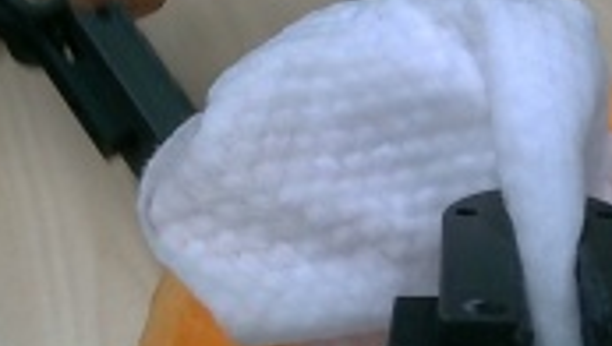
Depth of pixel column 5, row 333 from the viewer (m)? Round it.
roughly 0.23 m
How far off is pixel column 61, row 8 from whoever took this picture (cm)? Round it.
roughly 14 cm
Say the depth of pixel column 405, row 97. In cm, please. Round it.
roughly 9 cm
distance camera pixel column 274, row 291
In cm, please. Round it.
roughly 10 cm
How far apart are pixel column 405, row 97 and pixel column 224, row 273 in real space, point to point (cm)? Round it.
roughly 3 cm
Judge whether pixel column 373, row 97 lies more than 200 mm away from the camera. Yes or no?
no
